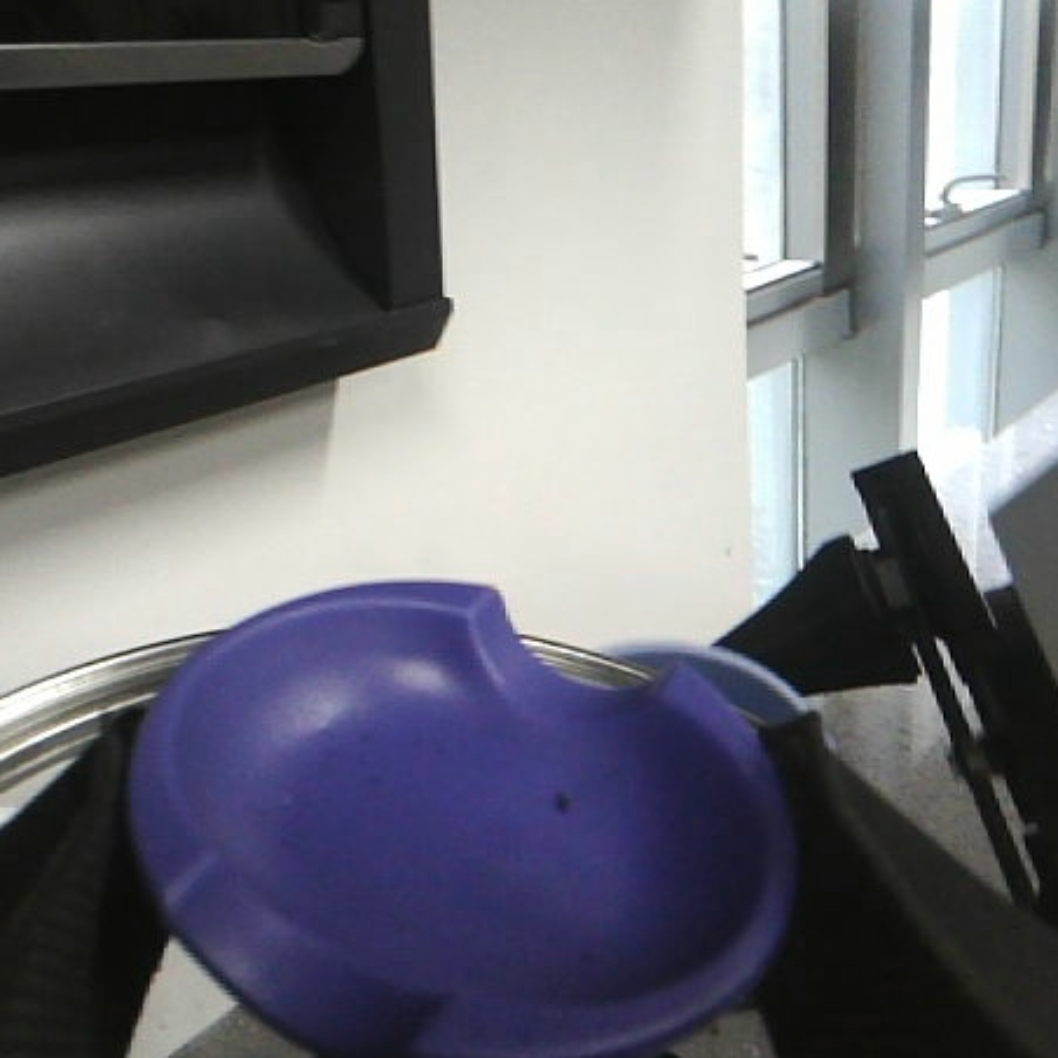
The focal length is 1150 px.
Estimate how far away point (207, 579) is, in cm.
51.3
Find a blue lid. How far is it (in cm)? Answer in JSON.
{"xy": [455, 857], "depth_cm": 11.4}
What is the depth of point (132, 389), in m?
0.393
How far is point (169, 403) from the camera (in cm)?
40.6
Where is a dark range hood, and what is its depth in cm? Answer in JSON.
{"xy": [101, 223], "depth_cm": 42.0}
